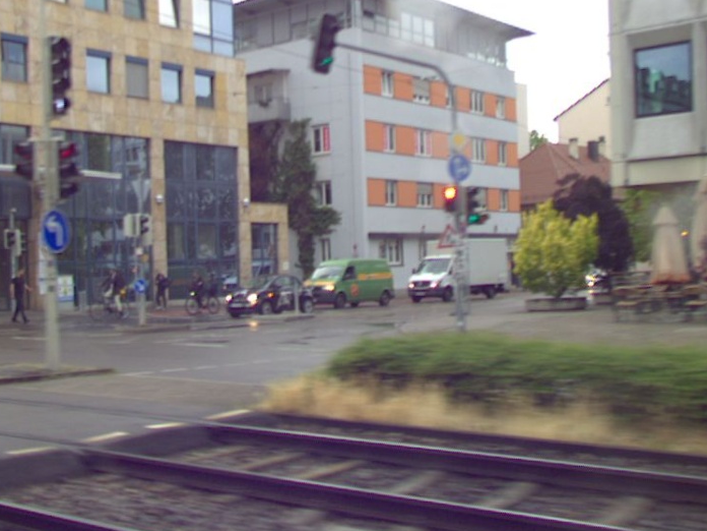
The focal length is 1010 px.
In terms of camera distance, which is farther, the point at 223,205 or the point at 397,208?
the point at 397,208

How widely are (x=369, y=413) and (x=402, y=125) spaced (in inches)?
2028

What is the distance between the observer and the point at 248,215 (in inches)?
1888

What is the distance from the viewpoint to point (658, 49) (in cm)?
2702

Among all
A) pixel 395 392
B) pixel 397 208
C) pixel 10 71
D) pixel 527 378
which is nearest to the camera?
pixel 527 378

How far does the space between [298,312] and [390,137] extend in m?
27.7

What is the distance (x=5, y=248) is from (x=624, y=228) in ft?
68.3

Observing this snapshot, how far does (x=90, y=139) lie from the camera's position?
41661 mm

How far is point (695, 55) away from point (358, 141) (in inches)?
1225

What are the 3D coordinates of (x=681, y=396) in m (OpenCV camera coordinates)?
(2.52, 0.99, 8.20)

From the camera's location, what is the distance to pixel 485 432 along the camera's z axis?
28.7ft

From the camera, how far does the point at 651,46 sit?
2709 cm

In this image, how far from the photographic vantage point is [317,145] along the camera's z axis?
203 feet

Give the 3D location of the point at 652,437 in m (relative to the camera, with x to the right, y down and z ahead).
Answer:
(2.35, 1.33, 8.35)

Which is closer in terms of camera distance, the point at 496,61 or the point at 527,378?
the point at 527,378

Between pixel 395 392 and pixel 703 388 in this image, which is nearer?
pixel 703 388

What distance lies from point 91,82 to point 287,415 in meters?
34.9

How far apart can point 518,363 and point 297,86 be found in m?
51.2

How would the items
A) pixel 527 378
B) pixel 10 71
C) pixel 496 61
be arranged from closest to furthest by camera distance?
pixel 527 378 → pixel 10 71 → pixel 496 61

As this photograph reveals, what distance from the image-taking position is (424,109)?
61.9m

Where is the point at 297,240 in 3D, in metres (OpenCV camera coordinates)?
(-3.35, -1.40, 59.01)

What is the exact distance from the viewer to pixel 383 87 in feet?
193

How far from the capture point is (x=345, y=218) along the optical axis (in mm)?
56979
